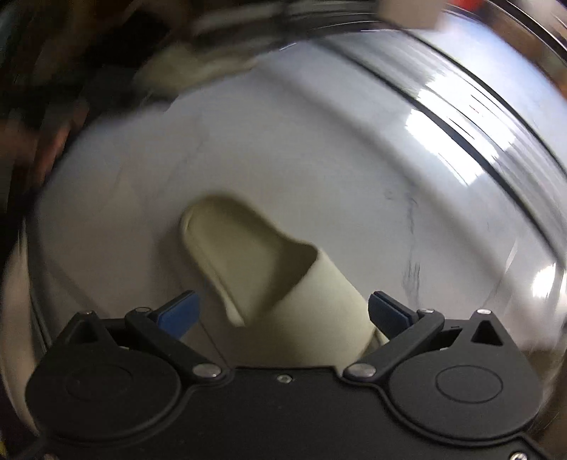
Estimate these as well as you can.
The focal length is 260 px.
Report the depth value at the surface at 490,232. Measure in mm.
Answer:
approx. 297mm
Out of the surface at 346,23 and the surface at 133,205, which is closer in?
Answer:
the surface at 133,205
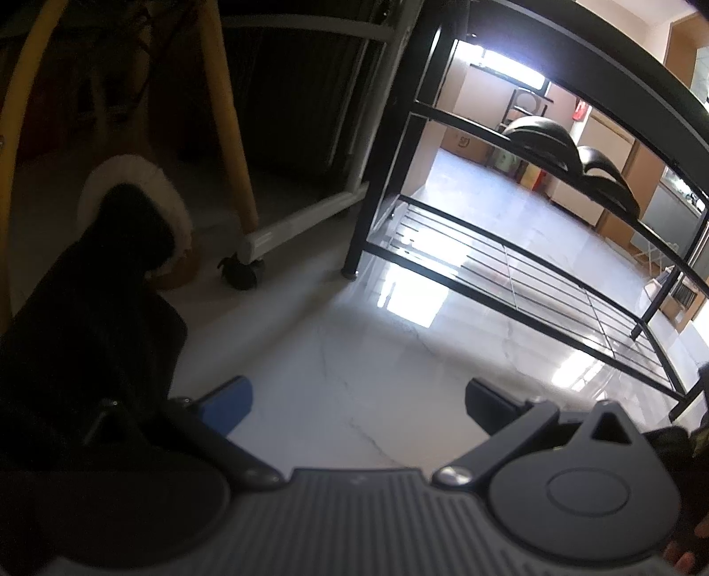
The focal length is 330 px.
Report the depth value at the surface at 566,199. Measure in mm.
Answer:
approx. 2329mm
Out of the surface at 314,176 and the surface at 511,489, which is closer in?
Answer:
the surface at 511,489
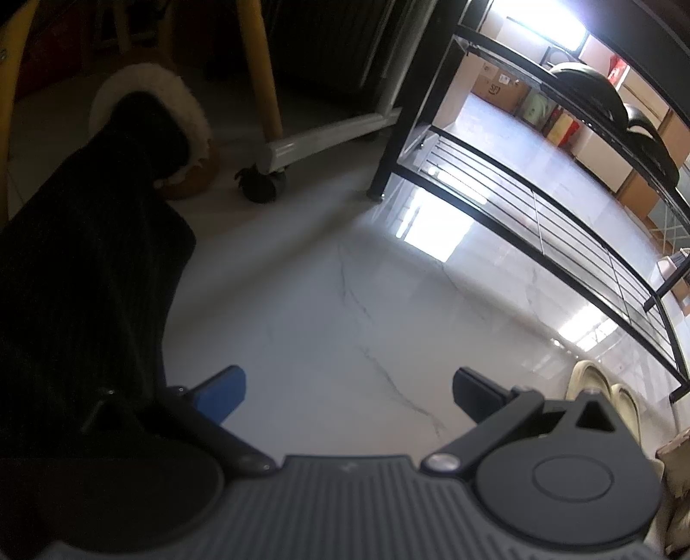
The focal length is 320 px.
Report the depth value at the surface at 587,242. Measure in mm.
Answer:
approx. 652mm
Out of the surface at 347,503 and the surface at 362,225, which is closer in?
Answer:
the surface at 347,503
